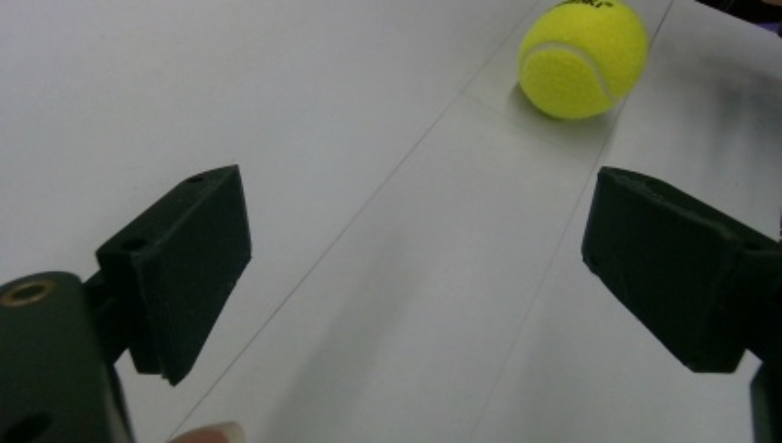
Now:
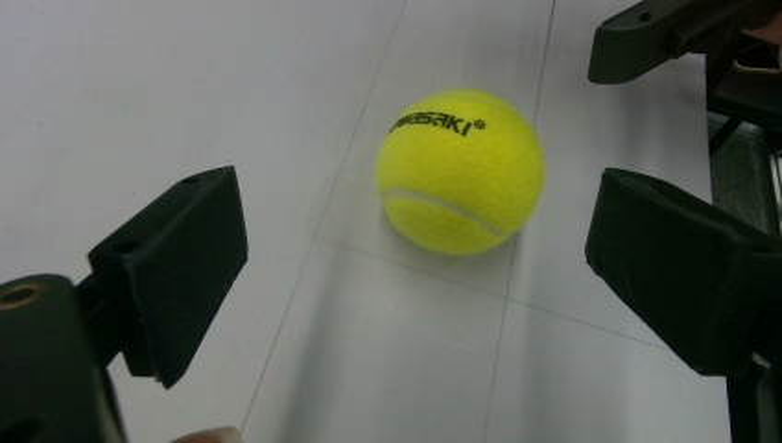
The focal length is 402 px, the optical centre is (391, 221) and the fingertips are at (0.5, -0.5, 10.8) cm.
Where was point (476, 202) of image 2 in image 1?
[597, 49]
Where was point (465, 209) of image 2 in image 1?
[588, 53]
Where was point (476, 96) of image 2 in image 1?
out of view
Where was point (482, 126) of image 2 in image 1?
[610, 5]
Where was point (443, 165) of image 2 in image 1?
[580, 22]
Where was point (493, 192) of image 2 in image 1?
[609, 45]
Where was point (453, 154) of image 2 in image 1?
[587, 16]
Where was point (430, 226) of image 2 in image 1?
[558, 68]
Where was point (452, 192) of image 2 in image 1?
[581, 39]
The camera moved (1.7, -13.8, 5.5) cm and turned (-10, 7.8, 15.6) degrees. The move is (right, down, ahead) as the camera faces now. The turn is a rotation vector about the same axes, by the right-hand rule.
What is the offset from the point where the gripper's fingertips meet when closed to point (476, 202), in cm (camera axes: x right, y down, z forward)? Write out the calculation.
Match in image 1: (597, 49)
Lens distortion: small
Without the rotation = (597, 49) rotated by (10, -7.8, -15.6) degrees = (485, -75)
Disparity in y = -75 - 202 = -277 px
Pixels from centre = -75 - 221 = -296 px
Depth = (focal length * move down - pixels from centre * move ahead) / disparity = (402 * (-13.8) - (-296) * 5.5) / (-277) = (-5547.6 - (-1628)) / (-277) = -3919.6 / (-277) = 14.2 cm
Right of the camera = (x - centre x) * depth / focal length = (476 - 391) * 14.2 / 402 = 3.0 cm
Down from the camera = (y - centre y) * depth / focal length = (202 - 221) * 14.2 / 402 = -0.7 cm
From the fingertips = (right, down, depth) - fingertips = (3.0, -0.7, 14.2) - (0.5, -0.5, 10.8) = (2.5, -0.2, 3.4) cm
Between the fingers? no
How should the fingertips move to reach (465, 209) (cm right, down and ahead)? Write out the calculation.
Match in image 1: (588, 53)
Lens distortion: small
Without the rotation = (588, 53) rotated by (10, -7.8, -15.6) degrees = (477, -69)
Disparity in y = -69 - 209 = -278 px
Pixels from centre = -69 - 221 = -290 px
Depth = (focal length * move down - pixels from centre * move ahead) / disparity = (402 * (-13.8) - (-290) * 5.5) / (-278) = (-5547.6 - (-1595)) / (-278) = -3952.6 / (-278) = 14.2 cm
Right of the camera = (x - centre x) * depth / focal length = (465 - 391) * 14.2 / 402 = 2.6 cm
Down from the camera = (y - centre y) * depth / focal length = (209 - 221) * 14.2 / 402 = -0.4 cm
From the fingertips = (right, down, depth) - fingertips = (2.6, -0.4, 14.2) - (0.5, -0.5, 10.8) = (2.1, 0.1, 3.4) cm
Between the fingers? no
